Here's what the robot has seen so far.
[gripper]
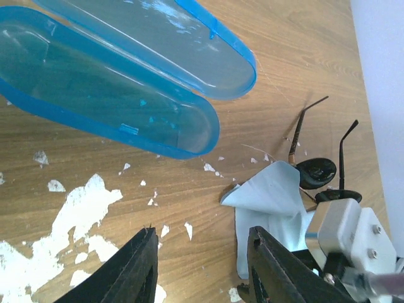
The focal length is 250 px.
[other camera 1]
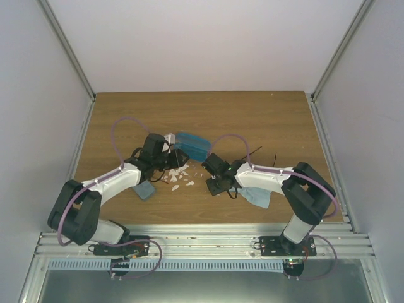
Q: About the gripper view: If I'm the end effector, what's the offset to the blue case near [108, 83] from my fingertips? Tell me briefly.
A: Travel 6.8 cm left, 4.1 cm up and 11.3 cm forward.
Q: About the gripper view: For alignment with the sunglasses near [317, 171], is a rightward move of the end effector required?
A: yep
